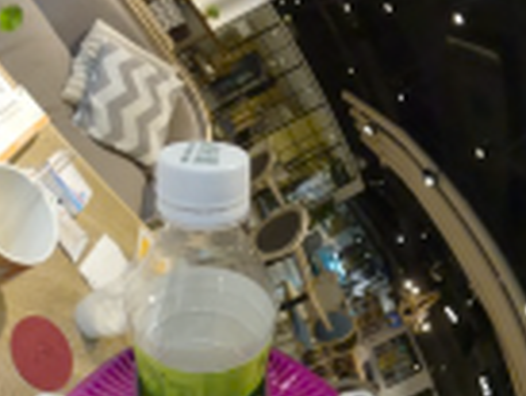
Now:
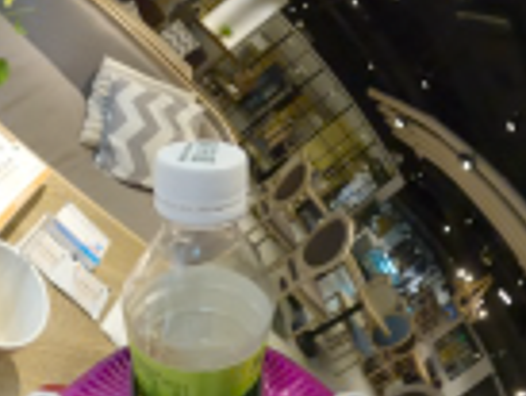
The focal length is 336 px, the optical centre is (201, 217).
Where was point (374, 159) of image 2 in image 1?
[337, 159]
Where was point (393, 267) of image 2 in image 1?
[341, 267]
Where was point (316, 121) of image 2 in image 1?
[286, 113]
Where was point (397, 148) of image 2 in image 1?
[362, 153]
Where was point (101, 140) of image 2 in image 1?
[82, 99]
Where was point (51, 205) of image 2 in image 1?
[42, 152]
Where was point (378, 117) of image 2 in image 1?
[348, 120]
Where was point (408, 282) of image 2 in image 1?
[354, 285]
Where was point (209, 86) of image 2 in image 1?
[186, 62]
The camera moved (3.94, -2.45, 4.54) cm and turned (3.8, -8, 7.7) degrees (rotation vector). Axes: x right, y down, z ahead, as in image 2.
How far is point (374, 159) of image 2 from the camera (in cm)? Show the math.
In image 1: (337, 159)
Lens distortion: too large to triangulate
Estimated depth ≈ 548.7 cm
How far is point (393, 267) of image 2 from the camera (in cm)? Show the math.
In image 1: (341, 267)
Lens distortion: too large to triangulate
Estimated depth ≈ 495.9 cm
